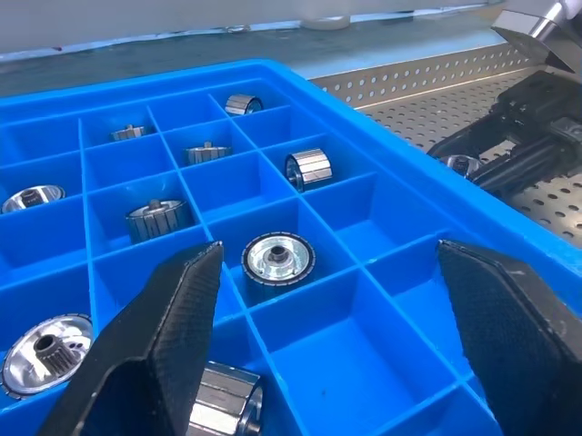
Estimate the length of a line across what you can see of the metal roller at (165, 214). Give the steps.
Physical size ≈ 3.5 cm
Opposite edges: (127, 226), (188, 207)
Apparent size = sqrt((188 - 127)^2 + (226 - 207)^2) = 64 px
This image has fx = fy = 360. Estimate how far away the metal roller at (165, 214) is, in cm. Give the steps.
Depth = focal length * physical size / apparent size = 360 * 3.5 / 64 = 19.7 cm
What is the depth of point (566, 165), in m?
0.22
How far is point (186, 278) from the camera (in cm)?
7.7
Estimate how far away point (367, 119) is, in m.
0.23
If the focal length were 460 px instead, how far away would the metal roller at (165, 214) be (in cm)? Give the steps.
Depth = focal length * physical size / apparent size = 460 * 3.5 / 64 = 25.2 cm
